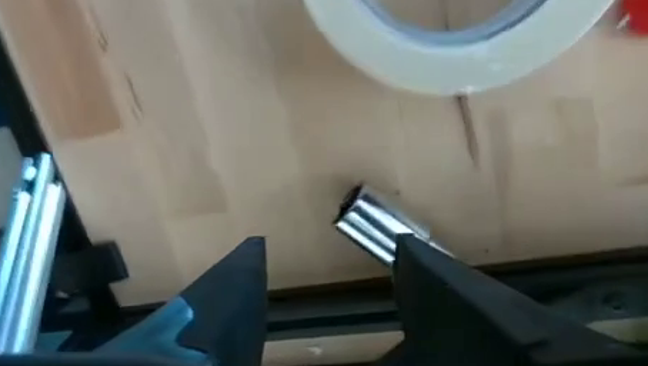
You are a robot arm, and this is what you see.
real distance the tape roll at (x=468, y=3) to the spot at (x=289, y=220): 13.4 cm.
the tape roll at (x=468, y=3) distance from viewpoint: 19.6 cm.
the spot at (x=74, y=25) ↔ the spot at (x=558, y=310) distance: 27.0 cm.
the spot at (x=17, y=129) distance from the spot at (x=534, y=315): 27.9 cm.
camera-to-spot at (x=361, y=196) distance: 22.8 cm.
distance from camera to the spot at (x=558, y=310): 21.8 cm.
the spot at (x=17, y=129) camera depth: 25.1 cm.
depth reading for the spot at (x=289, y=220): 24.8 cm.
